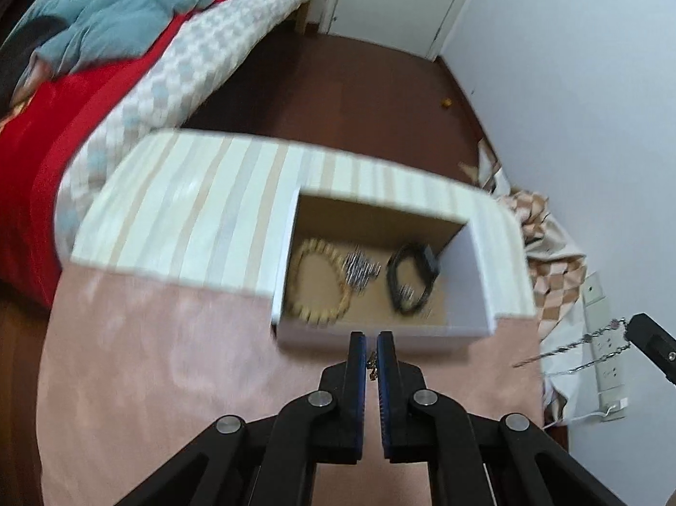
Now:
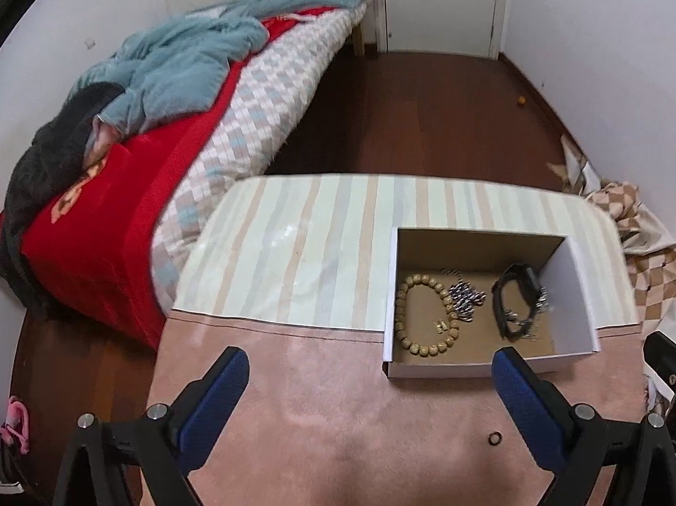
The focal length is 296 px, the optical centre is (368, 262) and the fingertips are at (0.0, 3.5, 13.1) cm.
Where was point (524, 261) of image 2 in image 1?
[423, 241]
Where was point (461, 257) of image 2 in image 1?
[361, 230]
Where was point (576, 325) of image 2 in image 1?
[473, 309]
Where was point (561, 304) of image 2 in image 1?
[458, 286]
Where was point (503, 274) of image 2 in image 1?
[400, 250]
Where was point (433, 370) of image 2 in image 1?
[321, 338]
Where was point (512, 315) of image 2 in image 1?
[406, 291]
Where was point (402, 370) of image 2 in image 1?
[291, 335]
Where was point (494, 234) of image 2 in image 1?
[395, 211]
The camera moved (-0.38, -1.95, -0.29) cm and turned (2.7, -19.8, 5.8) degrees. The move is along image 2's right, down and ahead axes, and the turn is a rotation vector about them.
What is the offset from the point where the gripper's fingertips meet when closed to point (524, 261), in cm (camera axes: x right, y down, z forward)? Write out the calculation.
Match in image 1: (423, 241)
Lens distortion: significant, but it mostly cancels in the depth
With the camera's turn undone = (423, 241) rotated by (-2.7, 19.8, -5.8) degrees = (538, 241)
Shift in y = 241 - 261 = -20 px
Pixels from centre = 241 - 262 = -21 px
Depth = (focal length * move down - pixels from centre * move ahead) / shift = (296 * (-1.95) - (-21) * (-0.29)) / (-20) = (-577.2 - 6.09) / (-20) = -583.29 / (-20) = 29.2 cm
Right of the camera: about 17.0 cm
Down from the camera: about -0.2 cm
Offset = (right, down, depth) - fingertips = (17.0, -0.2, 29.2) - (0.0, 3.5, 13.1) = (17.0, -3.7, 16.1) cm
If I closed now, would that point be between the fingertips? no
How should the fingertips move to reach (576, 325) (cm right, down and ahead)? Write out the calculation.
Match in image 1: (473, 309)
Lens distortion: too large to triangulate
Estimated depth: about 22.0 cm
Right of the camera: about 19.2 cm
Down from the camera: about 5.8 cm
Offset = (right, down, depth) - fingertips = (19.2, 5.8, 22.0) - (0.0, 3.5, 13.1) = (19.2, 2.3, 8.9) cm
If I closed now, would that point be between the fingertips? no
